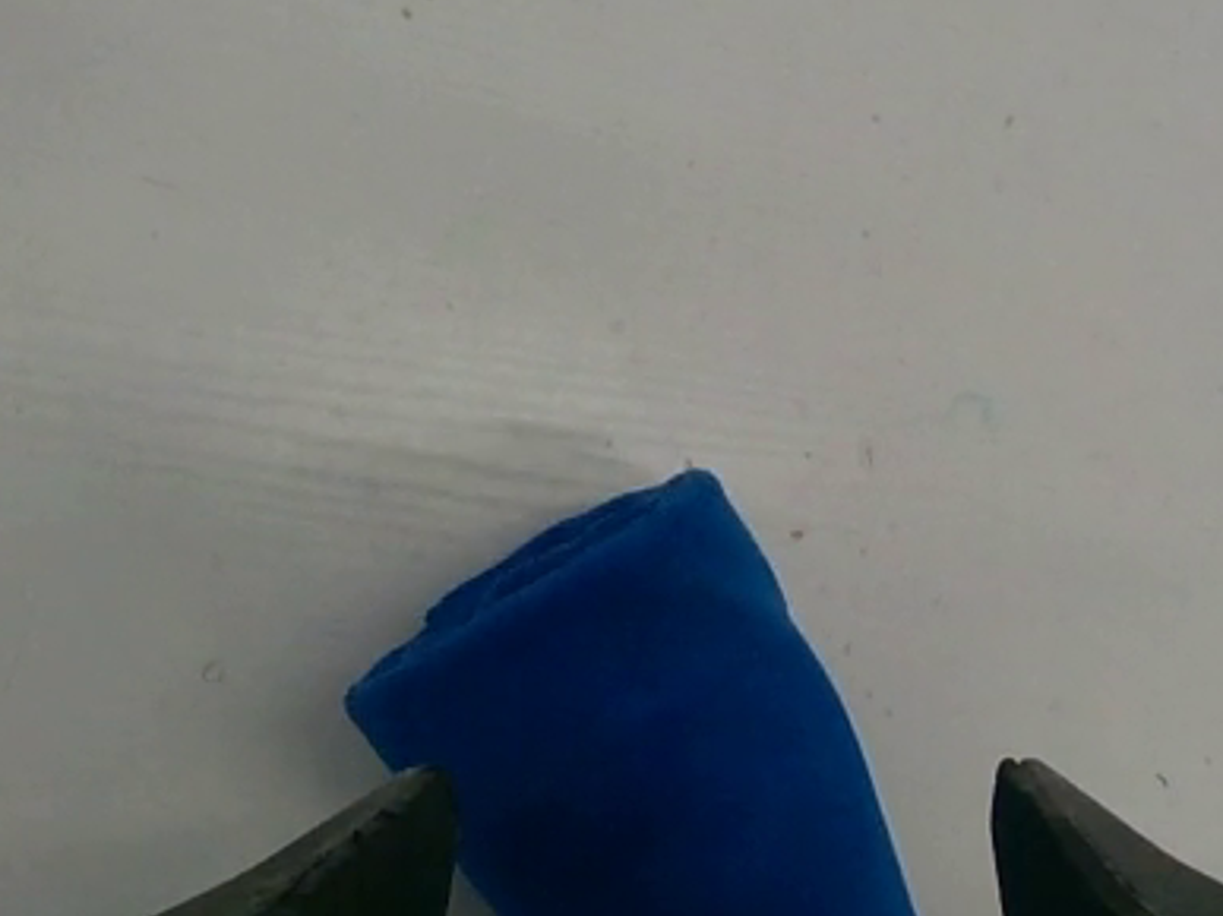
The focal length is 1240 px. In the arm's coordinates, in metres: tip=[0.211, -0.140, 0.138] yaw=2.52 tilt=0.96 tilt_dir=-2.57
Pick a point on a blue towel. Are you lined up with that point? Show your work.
Blue towel: pixel (671, 829)
Spot straight below the gripper: (540, 728)
Gap right in the image ~ 0.020 m
Gap up in the image ~ -0.018 m
Image right, in the arm's axes = (cos(yaw), sin(yaw)) = (cos(2.52), sin(2.52)) = (-0.813, 0.582)
Image up, in the arm's axes = (-sin(yaw), cos(yaw)) = (-0.582, -0.813)
Move = gap right * image right + gap up * image up = 0.020 * (-0.813, 0.582) + (-0.018) * (-0.582, -0.813) = (-0.006, 0.026) m
New position = tip + move = (0.211, -0.140) + (-0.006, 0.026) = (0.205, -0.114) m
Length of the move = sqrt((-0.006)**2 + 0.026**2) = 0.027 m
Lined up (within 0.02 m)? 0.027 >= 0.02, so no
